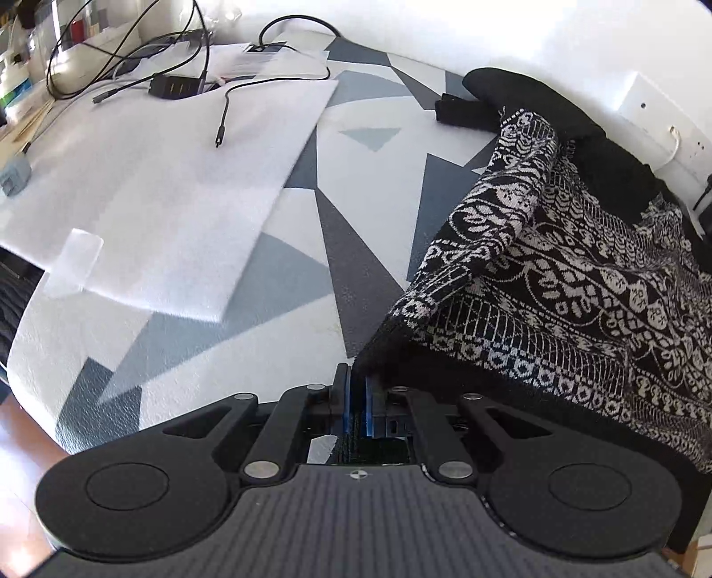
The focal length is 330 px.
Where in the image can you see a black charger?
(176,87)

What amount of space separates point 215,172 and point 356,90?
0.207 m

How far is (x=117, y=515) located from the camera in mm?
37

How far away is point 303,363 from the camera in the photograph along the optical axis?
0.182 meters

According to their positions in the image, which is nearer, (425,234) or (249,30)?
(425,234)

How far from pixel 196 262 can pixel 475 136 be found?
31.2cm

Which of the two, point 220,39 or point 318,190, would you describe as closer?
point 318,190

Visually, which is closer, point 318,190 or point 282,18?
point 318,190

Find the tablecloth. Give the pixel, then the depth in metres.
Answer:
(347, 248), 0.226 metres

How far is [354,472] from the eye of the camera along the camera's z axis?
0.199 feet

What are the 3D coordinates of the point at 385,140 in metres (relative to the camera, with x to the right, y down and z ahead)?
(0.025, -0.148, 0.294)

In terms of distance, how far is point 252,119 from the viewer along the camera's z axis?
29.6 cm

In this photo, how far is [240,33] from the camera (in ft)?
1.400

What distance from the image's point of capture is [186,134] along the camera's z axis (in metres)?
0.272

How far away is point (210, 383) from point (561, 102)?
1.630 ft

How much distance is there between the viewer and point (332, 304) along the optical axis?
20.3 cm

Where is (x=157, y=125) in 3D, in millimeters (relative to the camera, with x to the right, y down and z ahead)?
(-216, -184, 276)

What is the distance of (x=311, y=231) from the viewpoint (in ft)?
0.751

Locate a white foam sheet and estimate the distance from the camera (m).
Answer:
(147, 177), 0.237 m

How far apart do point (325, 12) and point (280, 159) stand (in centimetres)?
35.8

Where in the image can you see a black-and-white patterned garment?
(556,284)
